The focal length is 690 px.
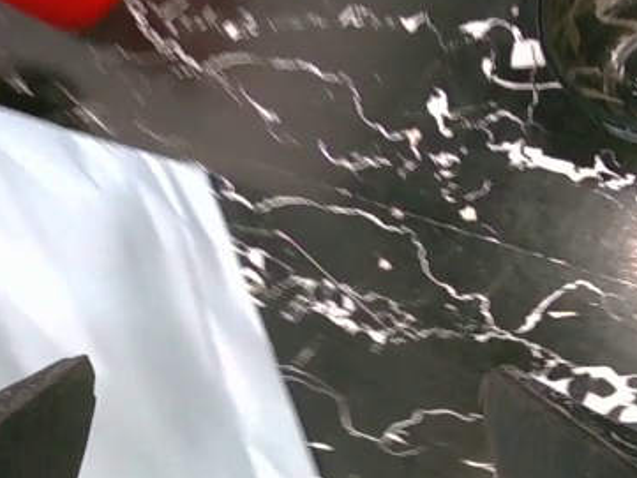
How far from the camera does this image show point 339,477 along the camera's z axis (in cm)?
35.6

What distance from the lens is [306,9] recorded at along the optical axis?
38.5 cm

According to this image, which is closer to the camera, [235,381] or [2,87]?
[235,381]

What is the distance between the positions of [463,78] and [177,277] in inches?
6.72

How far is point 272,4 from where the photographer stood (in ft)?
1.293

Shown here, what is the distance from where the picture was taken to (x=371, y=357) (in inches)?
13.96

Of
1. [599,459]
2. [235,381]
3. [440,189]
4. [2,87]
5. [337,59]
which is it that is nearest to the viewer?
[599,459]

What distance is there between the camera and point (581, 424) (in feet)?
0.350

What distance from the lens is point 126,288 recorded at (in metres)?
0.267

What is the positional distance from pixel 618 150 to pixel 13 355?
10.52 inches

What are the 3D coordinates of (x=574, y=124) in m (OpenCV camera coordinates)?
(0.119, -0.053, 0.328)

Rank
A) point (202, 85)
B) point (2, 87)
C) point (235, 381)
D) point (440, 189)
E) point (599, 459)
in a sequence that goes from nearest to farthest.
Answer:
point (599, 459)
point (235, 381)
point (440, 189)
point (202, 85)
point (2, 87)

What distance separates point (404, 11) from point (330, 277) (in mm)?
142

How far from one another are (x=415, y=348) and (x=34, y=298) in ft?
0.638

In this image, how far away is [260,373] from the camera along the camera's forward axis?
13.76 inches

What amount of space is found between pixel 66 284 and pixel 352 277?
0.166m

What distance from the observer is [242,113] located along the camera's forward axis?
396mm

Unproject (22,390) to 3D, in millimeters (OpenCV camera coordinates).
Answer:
(-52, 26, 116)

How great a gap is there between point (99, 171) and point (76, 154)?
0.012 m

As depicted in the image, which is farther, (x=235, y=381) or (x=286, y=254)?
(x=286, y=254)

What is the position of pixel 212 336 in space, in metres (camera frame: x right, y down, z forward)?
(-0.050, 0.046, 0.319)

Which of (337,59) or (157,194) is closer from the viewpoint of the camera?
(157,194)

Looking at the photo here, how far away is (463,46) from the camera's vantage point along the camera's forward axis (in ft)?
1.150
